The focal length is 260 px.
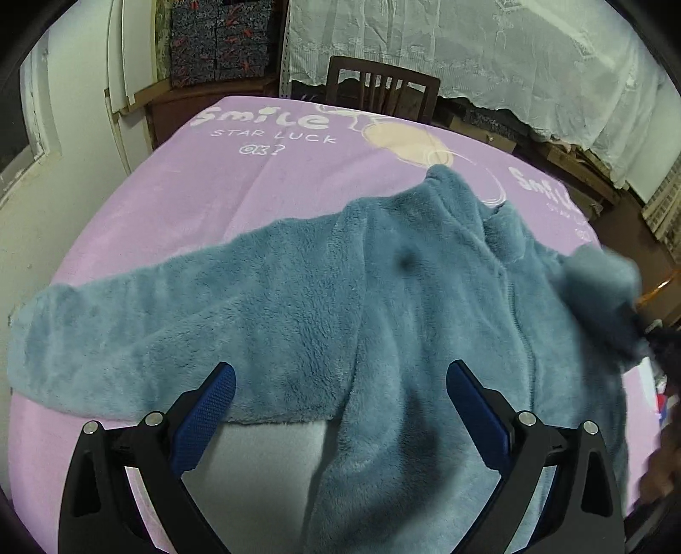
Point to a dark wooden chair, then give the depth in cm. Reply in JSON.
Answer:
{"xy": [383, 90], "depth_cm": 59.3}

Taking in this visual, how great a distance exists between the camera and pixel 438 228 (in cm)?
19.9

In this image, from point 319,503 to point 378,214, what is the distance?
0.660ft

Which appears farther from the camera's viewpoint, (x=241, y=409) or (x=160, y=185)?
(x=160, y=185)

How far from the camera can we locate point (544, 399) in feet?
0.464

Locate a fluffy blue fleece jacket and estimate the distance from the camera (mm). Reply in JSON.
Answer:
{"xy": [341, 298], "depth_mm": 154}

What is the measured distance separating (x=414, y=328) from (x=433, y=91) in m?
0.790

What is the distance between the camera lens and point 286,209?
0.220 meters

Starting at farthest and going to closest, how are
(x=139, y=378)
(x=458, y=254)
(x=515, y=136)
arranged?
(x=515, y=136), (x=458, y=254), (x=139, y=378)

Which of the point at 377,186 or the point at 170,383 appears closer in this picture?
the point at 170,383

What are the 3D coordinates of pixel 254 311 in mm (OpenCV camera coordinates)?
(-50, 12, 144)

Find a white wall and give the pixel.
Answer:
[81,141]

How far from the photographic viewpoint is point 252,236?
0.173 m

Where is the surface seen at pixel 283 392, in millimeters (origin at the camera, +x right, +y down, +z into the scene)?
(-30, 52, 124)

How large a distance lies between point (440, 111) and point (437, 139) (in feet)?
2.425

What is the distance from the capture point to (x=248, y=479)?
101 millimetres

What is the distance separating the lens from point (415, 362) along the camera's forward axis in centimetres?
14.1

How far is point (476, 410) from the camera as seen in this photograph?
0.081 metres

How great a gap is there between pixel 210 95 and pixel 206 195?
91.7 centimetres

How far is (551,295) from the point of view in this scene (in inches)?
7.72

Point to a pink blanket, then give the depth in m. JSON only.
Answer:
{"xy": [238, 171], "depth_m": 0.249}
